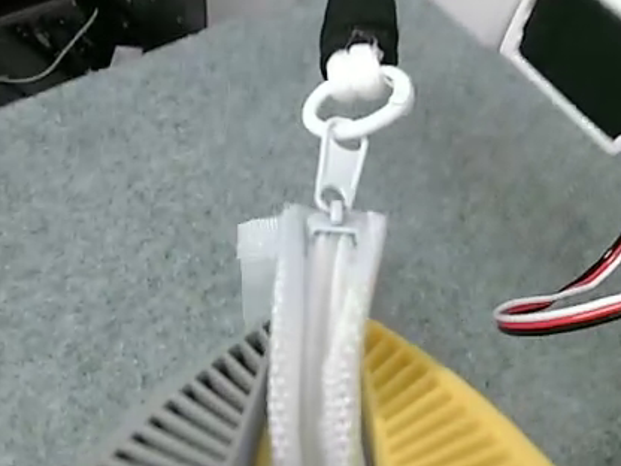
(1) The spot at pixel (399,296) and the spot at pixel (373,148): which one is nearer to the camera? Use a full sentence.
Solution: Comparing how far the spot at pixel (399,296) and the spot at pixel (373,148) are from the camera, the nearer is the spot at pixel (399,296).
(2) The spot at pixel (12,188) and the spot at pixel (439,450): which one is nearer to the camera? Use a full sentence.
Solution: Comparing how far the spot at pixel (12,188) and the spot at pixel (439,450) are from the camera, the nearer is the spot at pixel (439,450).
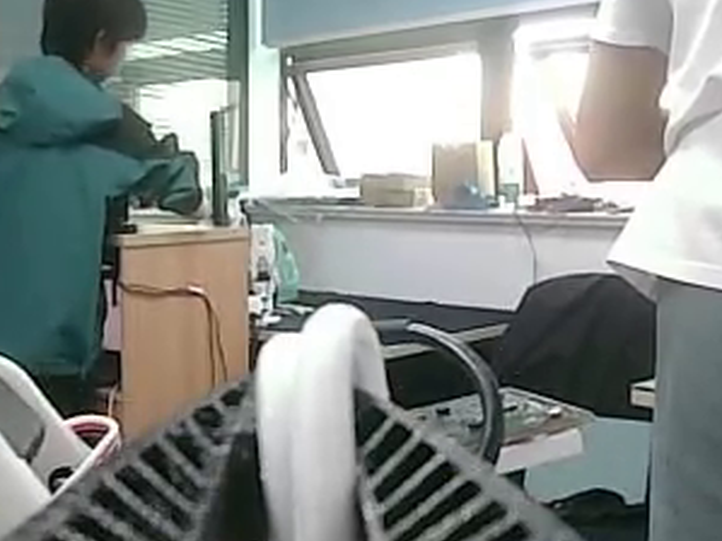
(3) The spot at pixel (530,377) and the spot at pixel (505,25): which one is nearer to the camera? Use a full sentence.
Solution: Comparing how far the spot at pixel (530,377) and the spot at pixel (505,25) are from the camera, the nearer is the spot at pixel (530,377).
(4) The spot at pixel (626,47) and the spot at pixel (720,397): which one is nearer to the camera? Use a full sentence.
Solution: Comparing how far the spot at pixel (626,47) and the spot at pixel (720,397) are from the camera, the nearer is the spot at pixel (720,397).
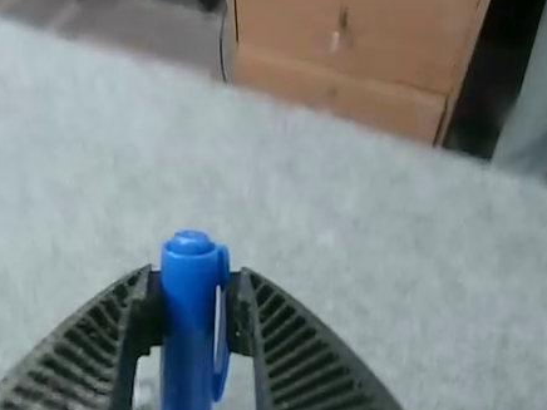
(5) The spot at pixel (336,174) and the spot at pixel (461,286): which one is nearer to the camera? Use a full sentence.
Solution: Comparing how far the spot at pixel (336,174) and the spot at pixel (461,286) are from the camera, the nearer is the spot at pixel (461,286).
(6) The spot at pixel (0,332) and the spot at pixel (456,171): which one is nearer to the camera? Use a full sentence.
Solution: Comparing how far the spot at pixel (0,332) and the spot at pixel (456,171) are from the camera, the nearer is the spot at pixel (0,332).
